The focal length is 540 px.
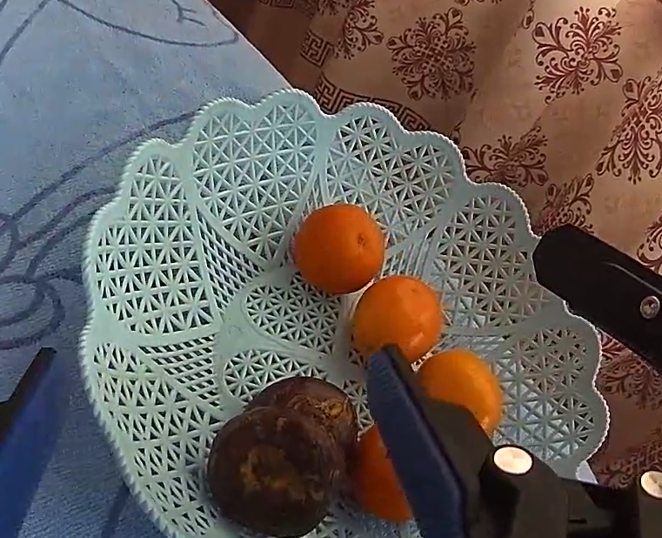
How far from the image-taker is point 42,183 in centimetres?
21.1

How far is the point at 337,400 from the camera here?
0.189m

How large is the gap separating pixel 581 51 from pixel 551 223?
18.7 centimetres

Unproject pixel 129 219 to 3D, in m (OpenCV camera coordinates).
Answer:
(-0.068, -0.016, 0.172)

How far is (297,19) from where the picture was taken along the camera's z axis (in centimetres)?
89.7

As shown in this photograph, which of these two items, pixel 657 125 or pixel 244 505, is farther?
pixel 657 125

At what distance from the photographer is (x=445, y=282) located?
0.868 ft

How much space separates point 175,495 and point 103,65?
0.765ft

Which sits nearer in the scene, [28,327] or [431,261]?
[28,327]

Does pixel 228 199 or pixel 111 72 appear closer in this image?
pixel 228 199

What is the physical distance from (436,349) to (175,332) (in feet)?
0.414

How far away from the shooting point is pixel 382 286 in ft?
0.725

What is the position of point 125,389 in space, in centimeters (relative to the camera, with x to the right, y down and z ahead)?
(-6.0, 3.8, 15.1)

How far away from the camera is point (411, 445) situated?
9.6 centimetres

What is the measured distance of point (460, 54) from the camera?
2.198ft

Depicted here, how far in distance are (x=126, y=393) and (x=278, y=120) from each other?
13.6 centimetres

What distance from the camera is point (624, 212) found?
0.458m
